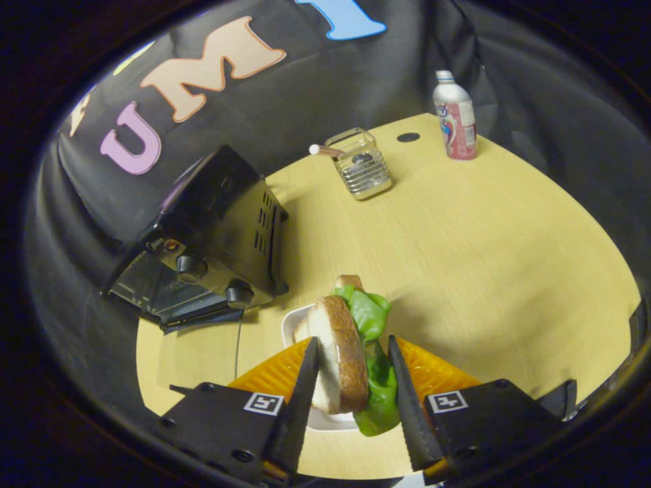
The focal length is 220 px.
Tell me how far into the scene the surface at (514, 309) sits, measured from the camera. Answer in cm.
About 15 centimeters.
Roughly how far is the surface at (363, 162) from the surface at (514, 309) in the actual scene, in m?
The distance is about 0.30 meters.
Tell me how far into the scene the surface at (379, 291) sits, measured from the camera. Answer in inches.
The camera is 10 inches from the surface at (379, 291).
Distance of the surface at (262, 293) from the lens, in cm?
The camera is 27 centimeters from the surface at (262, 293).
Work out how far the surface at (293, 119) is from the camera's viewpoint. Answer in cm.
Somewhere near 54 centimeters.
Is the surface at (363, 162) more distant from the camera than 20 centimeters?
Yes
